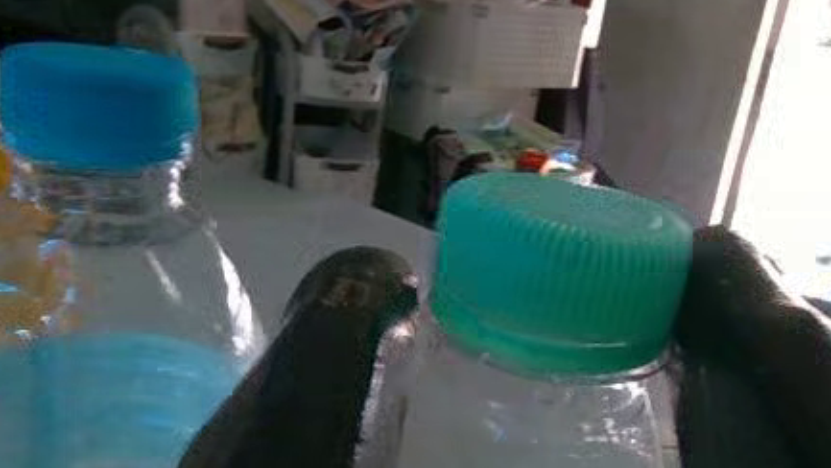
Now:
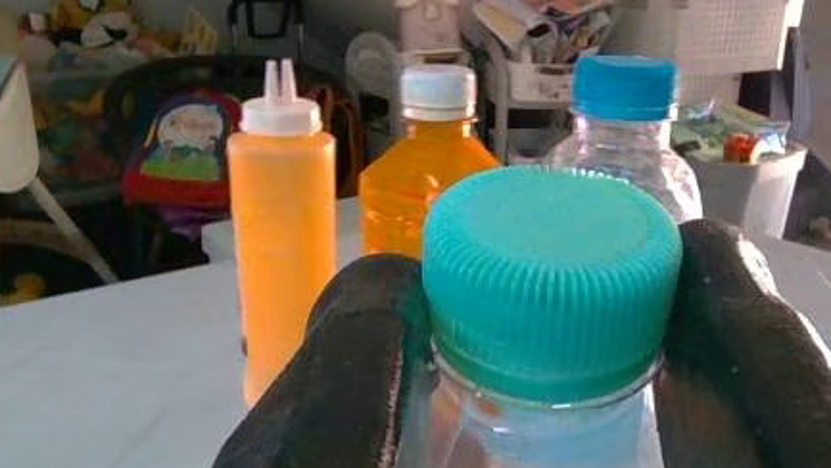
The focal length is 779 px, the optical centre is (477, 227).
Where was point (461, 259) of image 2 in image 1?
moved
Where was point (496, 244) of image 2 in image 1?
moved
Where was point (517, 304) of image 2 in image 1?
moved
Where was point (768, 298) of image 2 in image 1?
on the gripper
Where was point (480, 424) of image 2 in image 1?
moved
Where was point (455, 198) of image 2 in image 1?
moved
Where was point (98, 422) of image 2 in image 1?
out of view
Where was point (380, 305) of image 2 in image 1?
on the gripper
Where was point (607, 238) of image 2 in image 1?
moved
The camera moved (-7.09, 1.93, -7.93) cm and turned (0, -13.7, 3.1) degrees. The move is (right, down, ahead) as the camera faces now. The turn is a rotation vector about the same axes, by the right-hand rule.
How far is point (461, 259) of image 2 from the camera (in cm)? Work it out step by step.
In image 1: it moved, so can't triangulate
Depth by eye ≈ 8.6 cm
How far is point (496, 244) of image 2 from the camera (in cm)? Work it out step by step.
In image 1: it moved, so can't triangulate
Depth by eye ≈ 8.6 cm
